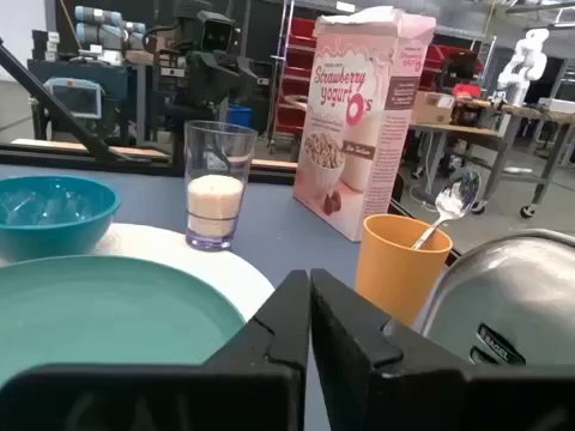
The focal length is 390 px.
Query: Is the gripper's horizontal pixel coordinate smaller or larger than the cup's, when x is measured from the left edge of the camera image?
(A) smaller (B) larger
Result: B
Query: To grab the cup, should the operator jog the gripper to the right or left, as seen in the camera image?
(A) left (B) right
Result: A
